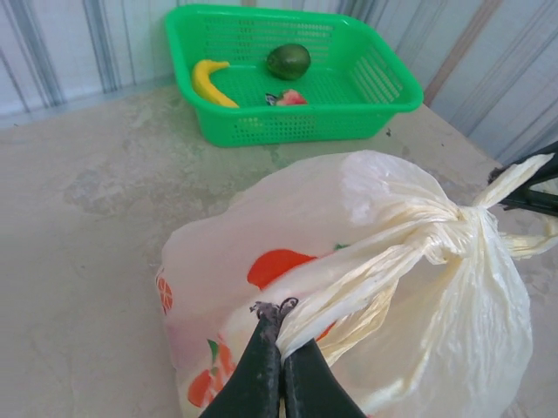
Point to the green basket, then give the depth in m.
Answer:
(296, 127), 0.495 m

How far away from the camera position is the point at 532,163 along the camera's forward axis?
167 mm

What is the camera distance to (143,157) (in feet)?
1.522

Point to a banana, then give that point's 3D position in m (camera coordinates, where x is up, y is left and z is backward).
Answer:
[203, 82], at (0.194, 0.112, -0.528)

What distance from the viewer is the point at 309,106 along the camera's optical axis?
17.60 inches

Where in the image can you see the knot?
(466, 217)

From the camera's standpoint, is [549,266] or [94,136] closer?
[94,136]

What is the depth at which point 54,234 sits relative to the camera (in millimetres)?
375

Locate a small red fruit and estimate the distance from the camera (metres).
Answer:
(292,97), 0.517 metres

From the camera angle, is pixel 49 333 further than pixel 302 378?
Yes

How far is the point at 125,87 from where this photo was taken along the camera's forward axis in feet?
1.839

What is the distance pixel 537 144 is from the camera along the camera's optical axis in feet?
2.060

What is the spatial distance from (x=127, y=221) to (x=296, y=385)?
0.388 meters

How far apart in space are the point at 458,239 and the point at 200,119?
40.2 cm

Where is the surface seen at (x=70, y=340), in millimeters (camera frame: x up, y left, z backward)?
(-127, 195, -319)

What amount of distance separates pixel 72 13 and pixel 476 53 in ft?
2.235

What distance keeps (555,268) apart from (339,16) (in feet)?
1.817

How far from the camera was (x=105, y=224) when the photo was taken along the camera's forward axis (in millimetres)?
395

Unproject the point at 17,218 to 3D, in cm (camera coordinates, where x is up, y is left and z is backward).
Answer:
(-1.3, 28.9, -37.7)

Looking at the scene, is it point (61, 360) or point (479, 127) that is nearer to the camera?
point (61, 360)

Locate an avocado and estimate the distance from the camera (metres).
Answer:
(287, 61), 0.589 metres

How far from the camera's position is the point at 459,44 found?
0.658m

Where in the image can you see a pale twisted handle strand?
[365, 278]
